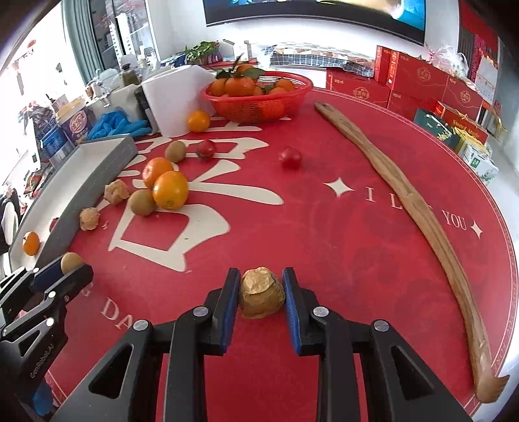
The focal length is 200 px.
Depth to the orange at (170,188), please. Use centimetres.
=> 15.4
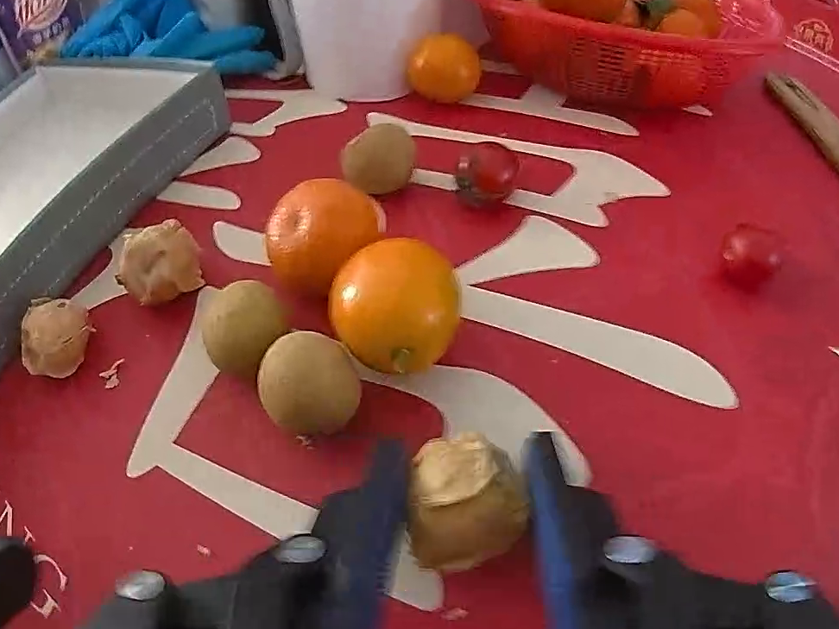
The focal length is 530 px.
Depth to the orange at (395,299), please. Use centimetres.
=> 12.5
